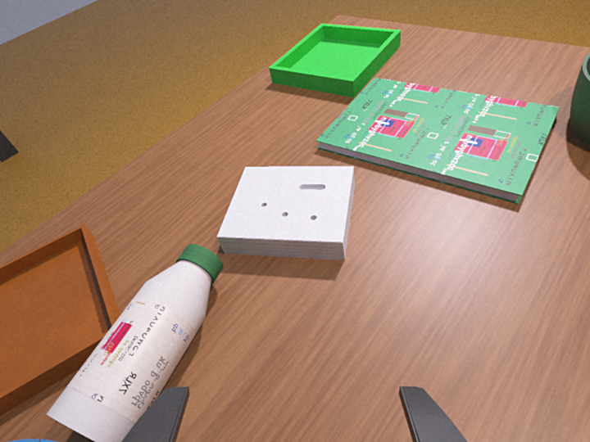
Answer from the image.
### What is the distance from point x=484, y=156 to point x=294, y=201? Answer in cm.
15.9

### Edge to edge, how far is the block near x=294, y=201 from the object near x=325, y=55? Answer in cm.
13.8

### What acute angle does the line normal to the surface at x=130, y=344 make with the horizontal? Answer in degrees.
71

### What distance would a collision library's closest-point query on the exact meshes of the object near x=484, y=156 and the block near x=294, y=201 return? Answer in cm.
3.0

